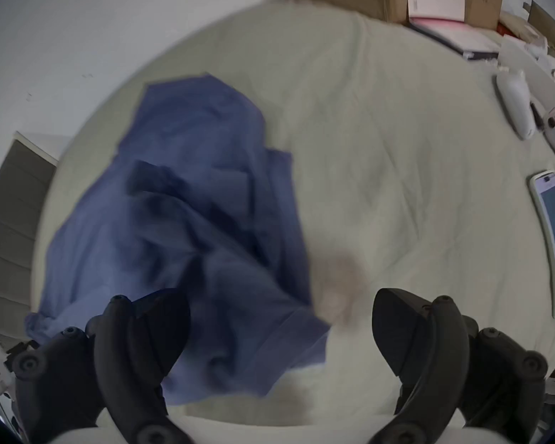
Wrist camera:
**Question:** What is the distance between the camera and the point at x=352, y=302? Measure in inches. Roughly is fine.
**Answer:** 4

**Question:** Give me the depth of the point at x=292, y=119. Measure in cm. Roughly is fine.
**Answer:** 16

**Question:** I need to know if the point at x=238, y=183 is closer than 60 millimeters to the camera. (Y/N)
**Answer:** N

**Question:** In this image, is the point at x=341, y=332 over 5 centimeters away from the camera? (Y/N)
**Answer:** Y

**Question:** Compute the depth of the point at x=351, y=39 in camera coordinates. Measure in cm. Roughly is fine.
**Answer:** 18

